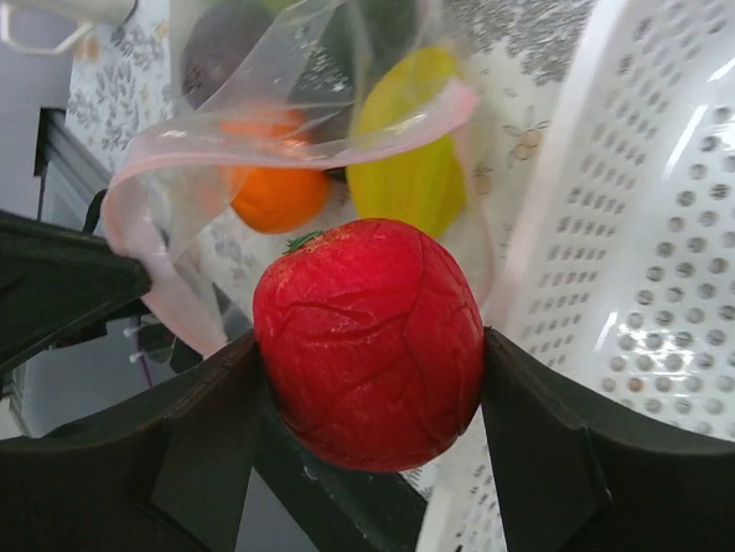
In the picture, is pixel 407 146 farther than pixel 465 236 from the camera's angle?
No

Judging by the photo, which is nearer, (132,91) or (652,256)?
(652,256)

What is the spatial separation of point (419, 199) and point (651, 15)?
0.115 m

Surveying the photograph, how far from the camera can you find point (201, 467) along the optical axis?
90mm

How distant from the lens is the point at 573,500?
0.074m

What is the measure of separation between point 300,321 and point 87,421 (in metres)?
0.048

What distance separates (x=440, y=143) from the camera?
0.741 feet

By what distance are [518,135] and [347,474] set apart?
26.7 cm

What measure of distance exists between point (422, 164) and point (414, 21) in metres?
0.108

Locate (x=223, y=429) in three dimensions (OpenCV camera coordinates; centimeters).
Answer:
(-3.0, 3.2, 10.3)

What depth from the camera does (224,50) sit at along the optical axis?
28.8cm

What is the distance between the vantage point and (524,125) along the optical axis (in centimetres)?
25.5

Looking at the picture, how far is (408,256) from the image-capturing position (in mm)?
116

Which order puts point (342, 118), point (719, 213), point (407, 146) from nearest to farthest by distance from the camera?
point (407, 146) → point (719, 213) → point (342, 118)

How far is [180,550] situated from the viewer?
0.082 m

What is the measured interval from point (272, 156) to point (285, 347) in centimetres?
6.4

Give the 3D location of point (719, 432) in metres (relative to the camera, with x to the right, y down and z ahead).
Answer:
(0.158, 0.070, 0.212)

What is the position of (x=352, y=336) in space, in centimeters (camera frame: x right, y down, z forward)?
(-0.3, 1.3, 10.8)

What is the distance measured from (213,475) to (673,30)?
20.2 cm

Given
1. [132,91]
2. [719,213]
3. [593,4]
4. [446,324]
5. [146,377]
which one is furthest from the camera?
[146,377]

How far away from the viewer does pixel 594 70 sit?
0.501ft

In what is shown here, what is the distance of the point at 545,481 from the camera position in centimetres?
8.7

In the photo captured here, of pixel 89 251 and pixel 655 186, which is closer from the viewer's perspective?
pixel 89 251
